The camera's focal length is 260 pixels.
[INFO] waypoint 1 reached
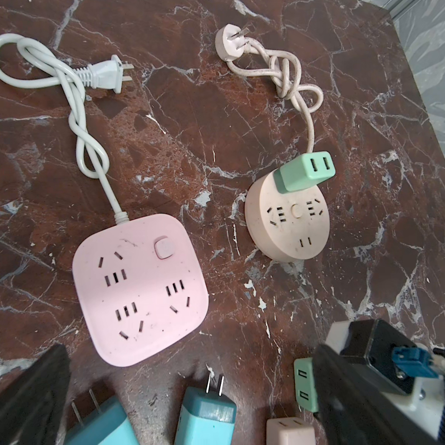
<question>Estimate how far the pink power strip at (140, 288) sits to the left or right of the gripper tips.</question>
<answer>To line the gripper up with the pink power strip at (140, 288), it needs to move 1.5 in left.</answer>
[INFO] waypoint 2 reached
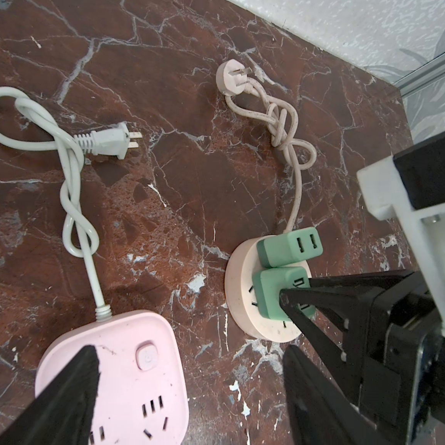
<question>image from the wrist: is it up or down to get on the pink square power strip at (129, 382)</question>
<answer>Per the wrist feed, pointing the jaws at the pink square power strip at (129, 382) needs a move down.</answer>
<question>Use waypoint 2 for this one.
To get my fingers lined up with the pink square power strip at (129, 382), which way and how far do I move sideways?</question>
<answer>The lateral shift required before the jaws line up with the pink square power strip at (129, 382) is 1.7 in left.</answer>
